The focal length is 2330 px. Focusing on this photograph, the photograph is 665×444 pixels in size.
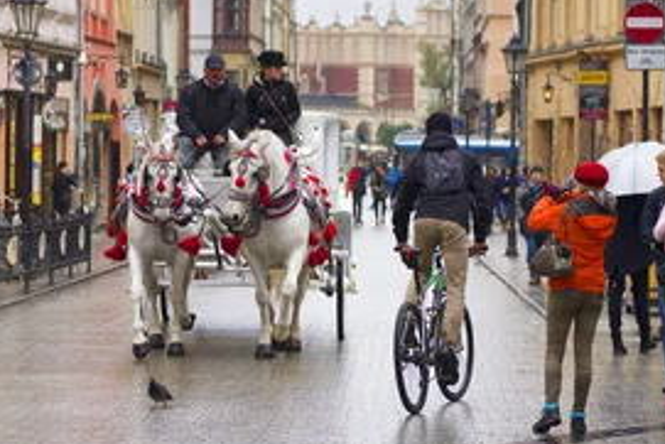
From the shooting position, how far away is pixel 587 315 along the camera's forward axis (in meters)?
14.5

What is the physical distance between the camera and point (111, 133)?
64785mm

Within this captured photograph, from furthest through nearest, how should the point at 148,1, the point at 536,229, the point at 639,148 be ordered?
the point at 148,1, the point at 639,148, the point at 536,229

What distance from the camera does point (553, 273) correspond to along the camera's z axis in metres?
14.3

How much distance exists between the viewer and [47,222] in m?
31.0

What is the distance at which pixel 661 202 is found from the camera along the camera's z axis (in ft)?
60.6

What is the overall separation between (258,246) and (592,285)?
520 centimetres

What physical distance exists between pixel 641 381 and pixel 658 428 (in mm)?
3401

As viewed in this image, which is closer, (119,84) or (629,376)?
(629,376)

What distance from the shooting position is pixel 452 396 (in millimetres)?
15847

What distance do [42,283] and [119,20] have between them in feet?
123

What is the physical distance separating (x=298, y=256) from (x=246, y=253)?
457 millimetres

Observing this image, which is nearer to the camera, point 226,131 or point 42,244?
point 226,131

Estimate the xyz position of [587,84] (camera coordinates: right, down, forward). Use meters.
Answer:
(3.77, -2.03, 34.60)

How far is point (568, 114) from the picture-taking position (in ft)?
202

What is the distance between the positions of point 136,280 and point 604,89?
55.8ft

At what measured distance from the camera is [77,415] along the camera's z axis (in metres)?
14.6

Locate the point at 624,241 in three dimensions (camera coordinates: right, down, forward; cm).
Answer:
(272, 18, 2179)

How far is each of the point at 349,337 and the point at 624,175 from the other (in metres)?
3.13

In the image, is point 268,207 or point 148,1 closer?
point 268,207

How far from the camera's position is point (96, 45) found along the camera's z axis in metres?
61.3

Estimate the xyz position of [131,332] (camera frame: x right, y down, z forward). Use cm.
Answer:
(-178, 97, 2059)

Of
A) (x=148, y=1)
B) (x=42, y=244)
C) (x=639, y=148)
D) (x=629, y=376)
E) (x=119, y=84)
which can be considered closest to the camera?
(x=629, y=376)
